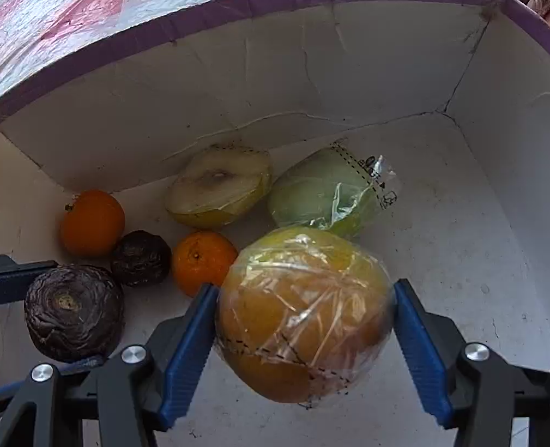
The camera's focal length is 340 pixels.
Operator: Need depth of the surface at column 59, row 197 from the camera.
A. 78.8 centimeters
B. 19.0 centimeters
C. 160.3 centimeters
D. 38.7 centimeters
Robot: B. 19.0 centimeters
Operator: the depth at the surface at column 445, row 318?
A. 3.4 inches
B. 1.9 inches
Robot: A. 3.4 inches
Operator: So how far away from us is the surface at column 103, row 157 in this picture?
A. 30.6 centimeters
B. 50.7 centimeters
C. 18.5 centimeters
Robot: C. 18.5 centimeters
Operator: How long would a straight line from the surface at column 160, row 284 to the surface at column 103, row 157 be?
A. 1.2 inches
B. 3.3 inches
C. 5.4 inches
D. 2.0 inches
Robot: B. 3.3 inches
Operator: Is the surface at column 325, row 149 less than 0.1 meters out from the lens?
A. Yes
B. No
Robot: B. No
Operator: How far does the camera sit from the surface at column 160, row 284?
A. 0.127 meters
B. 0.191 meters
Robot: B. 0.191 meters
